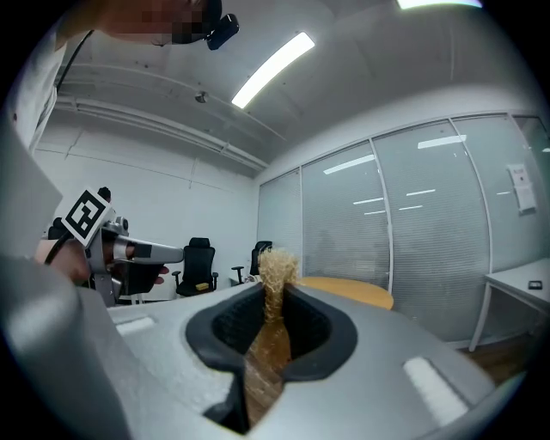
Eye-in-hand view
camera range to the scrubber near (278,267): 0.10 m
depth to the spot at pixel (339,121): 1.61 m
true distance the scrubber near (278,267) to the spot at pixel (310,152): 2.23 m
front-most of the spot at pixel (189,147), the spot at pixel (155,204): the spot at pixel (155,204)
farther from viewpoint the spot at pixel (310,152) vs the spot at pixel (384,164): the spot at pixel (310,152)
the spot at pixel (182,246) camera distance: 1.87 m
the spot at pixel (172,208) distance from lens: 1.82 m
